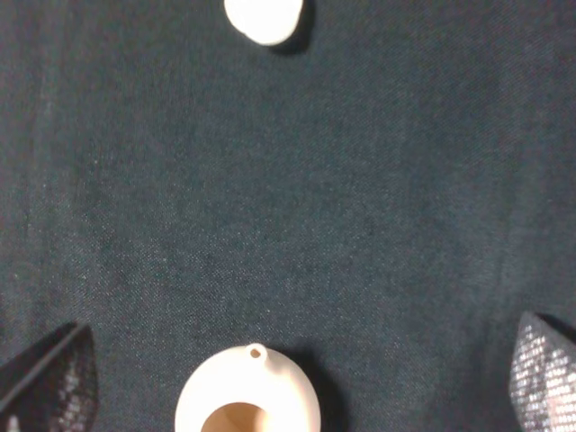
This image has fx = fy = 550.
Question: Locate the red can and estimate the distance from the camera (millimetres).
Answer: I can't answer that: there isn't a red can in the photo.

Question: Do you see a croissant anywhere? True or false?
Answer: false

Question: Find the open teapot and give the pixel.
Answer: <247, 400>

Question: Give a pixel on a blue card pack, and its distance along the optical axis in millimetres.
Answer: I don't see a blue card pack.

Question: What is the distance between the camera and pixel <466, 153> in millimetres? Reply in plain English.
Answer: Looks like 347mm.

